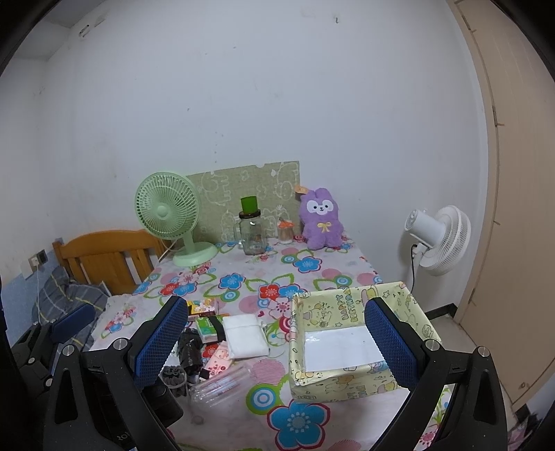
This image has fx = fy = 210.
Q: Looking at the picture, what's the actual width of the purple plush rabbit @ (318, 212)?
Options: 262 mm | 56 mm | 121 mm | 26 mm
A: 121 mm
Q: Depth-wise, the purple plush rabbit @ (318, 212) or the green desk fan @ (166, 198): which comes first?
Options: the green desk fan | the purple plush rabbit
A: the green desk fan
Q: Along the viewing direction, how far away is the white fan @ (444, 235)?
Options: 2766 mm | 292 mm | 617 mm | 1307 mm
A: 617 mm
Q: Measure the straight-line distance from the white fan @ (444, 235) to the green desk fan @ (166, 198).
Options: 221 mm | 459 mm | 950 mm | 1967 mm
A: 950 mm
